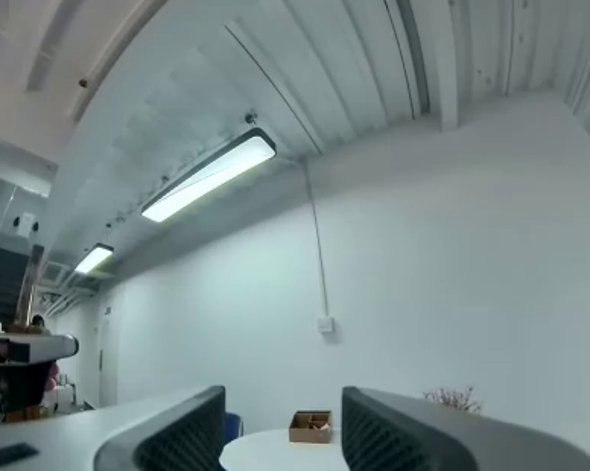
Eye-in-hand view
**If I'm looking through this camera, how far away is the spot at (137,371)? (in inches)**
78.7 inches

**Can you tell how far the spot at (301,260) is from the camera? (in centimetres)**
152.0 centimetres

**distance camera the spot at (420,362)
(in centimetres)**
96.2 centimetres

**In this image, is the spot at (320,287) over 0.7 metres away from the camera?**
Yep

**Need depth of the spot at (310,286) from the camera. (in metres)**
1.414 metres

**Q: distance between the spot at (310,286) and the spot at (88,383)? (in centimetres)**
459.2 centimetres

